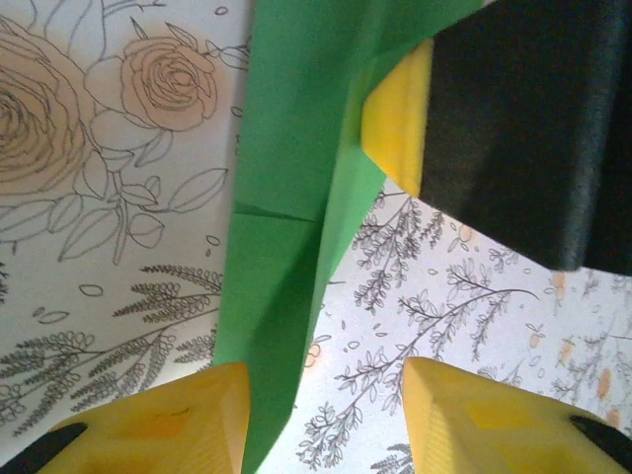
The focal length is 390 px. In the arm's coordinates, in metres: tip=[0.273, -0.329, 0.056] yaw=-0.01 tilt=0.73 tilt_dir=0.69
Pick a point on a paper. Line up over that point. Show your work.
Paper: at (296, 148)
Where the gripper would land: (264, 345)
Gap right in the picture ~ 0.010 m
Gap up in the picture ~ 0.063 m
Picture right, in the arm's axes = (cos(yaw), sin(yaw)) = (cos(-0.01), sin(-0.01)) = (1.000, -0.010)
Picture up, in the arm's axes = (-sin(yaw), cos(yaw)) = (0.010, 1.000)
Move = gap right * picture right + gap up * picture up = 0.010 * (1.000, -0.010) + 0.063 * (0.010, 1.000) = (0.011, 0.063) m
Goal = tip + move = (0.273, -0.329) + (0.011, 0.063) = (0.284, -0.266) m
Length of the move = sqrt(0.011**2 + 0.063**2) = 0.064 m
Lined up before moving (within 0.02 m)? 0.064 >= 0.02, so no
